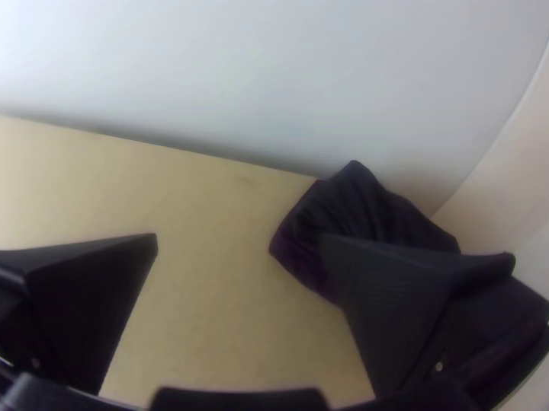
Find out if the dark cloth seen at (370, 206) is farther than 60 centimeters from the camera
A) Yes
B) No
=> B)
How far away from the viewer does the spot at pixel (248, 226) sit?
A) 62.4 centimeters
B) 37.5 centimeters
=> B)
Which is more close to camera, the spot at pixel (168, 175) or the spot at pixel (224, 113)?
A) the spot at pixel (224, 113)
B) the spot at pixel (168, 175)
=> B)
